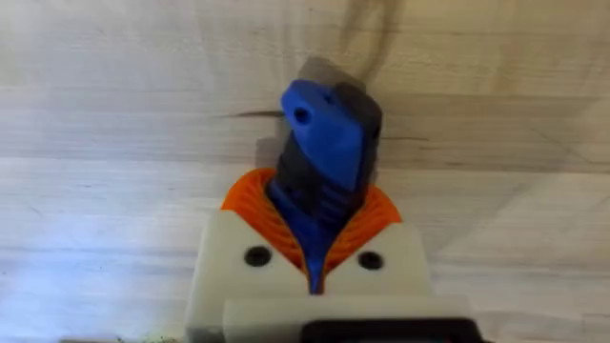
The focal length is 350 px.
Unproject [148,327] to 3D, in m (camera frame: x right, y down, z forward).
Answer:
(-0.148, 0.148, 0.320)

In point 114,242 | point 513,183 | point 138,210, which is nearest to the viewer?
point 513,183

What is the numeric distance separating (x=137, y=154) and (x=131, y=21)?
0.077 metres

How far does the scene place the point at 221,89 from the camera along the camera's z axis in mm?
175

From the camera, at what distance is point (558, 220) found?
0.218m

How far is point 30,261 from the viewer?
26.9 centimetres

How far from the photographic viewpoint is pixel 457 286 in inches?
10.33

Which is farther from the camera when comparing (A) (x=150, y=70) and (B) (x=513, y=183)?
(B) (x=513, y=183)

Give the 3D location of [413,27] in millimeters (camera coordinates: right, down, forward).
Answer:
(46, -62, 154)

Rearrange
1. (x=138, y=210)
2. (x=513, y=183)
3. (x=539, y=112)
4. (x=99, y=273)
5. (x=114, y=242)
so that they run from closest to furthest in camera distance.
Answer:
(x=539, y=112) < (x=513, y=183) < (x=138, y=210) < (x=114, y=242) < (x=99, y=273)

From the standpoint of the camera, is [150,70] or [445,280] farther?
[445,280]

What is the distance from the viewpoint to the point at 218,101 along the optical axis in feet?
0.590

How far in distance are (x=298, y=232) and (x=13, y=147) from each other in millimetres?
175

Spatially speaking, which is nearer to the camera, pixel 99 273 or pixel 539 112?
pixel 539 112

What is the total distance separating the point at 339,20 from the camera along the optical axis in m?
0.153

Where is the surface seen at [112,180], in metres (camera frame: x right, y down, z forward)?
(-0.121, 0.009, 0.215)

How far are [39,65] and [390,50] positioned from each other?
171 millimetres

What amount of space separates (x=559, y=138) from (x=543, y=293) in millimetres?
144

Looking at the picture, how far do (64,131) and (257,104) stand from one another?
113 mm

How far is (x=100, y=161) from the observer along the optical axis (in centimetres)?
20.7

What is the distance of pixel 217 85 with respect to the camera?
0.174 meters

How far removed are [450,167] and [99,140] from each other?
0.655 feet

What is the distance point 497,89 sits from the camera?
0.554 ft
